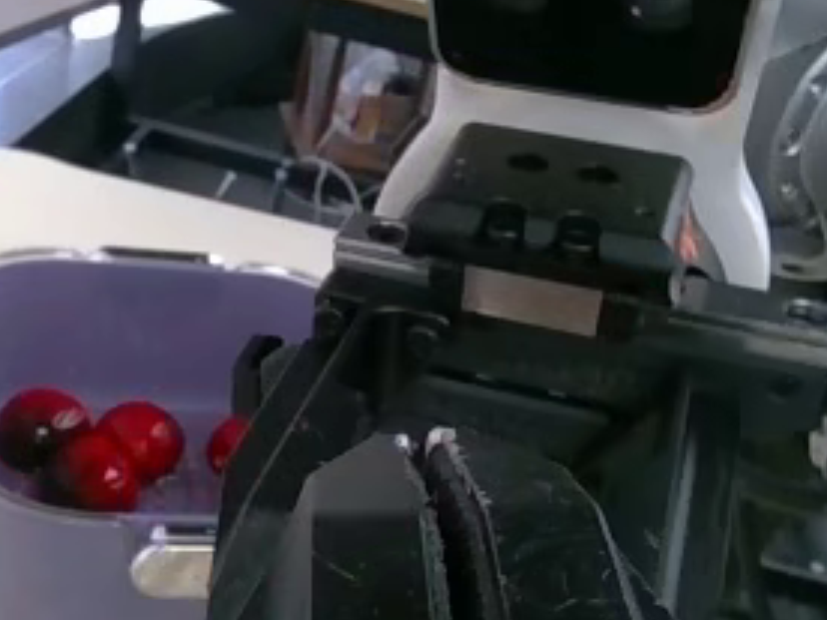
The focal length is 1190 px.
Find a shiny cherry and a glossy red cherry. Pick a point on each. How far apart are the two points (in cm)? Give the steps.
Shiny cherry: pixel (40, 420), depth ≈ 38.6 cm
Glossy red cherry: pixel (139, 426), depth ≈ 39.7 cm
Difference in the image plane ≈ 3.1 cm
Depth difference = 39.7 - 38.6 = 1.1 cm
Distance = √(difference in the image plane² + depth difference²) = √(3.1² + 1.1²) = 3.3 cm
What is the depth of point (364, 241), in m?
0.158
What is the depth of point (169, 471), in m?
0.402
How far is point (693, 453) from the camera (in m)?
0.145
